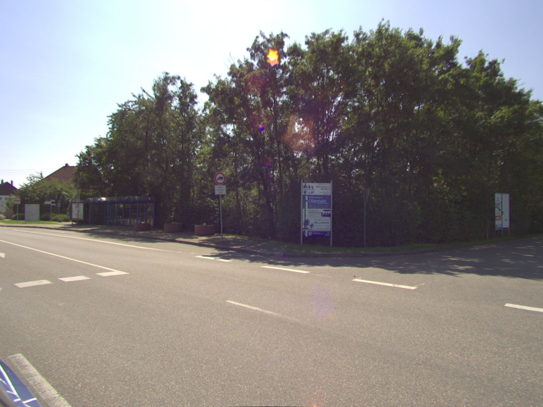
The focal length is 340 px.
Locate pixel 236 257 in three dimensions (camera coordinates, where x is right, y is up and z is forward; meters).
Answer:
(-1.23, -1.83, 11.89)

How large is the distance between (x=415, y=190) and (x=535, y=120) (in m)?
8.89

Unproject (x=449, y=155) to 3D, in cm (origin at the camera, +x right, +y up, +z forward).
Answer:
(957, 248, 1817)

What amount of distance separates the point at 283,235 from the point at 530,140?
64.8 feet

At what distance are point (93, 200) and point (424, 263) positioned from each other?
32749 millimetres

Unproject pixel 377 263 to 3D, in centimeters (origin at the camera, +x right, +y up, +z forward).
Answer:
(343, -187, 1093)

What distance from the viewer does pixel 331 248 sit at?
14047 millimetres

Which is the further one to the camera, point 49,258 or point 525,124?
point 525,124

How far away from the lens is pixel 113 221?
120 feet

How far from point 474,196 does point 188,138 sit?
789 inches

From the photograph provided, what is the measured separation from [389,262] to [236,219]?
12641mm

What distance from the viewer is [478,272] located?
358 inches

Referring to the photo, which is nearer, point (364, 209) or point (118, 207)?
point (364, 209)

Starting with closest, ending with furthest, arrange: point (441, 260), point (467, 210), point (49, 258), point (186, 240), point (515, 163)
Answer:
point (49, 258)
point (441, 260)
point (186, 240)
point (467, 210)
point (515, 163)

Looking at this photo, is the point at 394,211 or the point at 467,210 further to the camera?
the point at 467,210

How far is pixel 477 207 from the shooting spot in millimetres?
21772

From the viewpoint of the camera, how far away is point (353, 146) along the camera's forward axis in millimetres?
14939

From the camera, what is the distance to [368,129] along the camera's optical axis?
1488 centimetres

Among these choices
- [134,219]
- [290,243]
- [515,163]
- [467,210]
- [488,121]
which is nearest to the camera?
[290,243]

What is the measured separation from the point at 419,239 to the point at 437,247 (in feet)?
8.69

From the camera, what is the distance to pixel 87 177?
35.4 meters

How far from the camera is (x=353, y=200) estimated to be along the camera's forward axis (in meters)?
15.6

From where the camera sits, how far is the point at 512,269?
9482 mm
